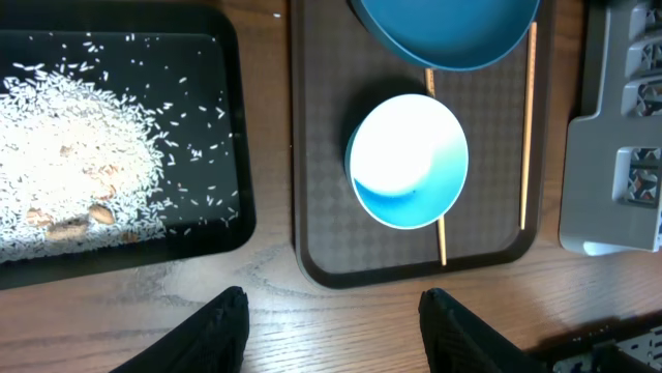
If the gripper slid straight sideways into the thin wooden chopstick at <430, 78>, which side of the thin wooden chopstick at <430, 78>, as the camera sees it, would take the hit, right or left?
Left
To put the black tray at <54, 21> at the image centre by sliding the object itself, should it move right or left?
Right
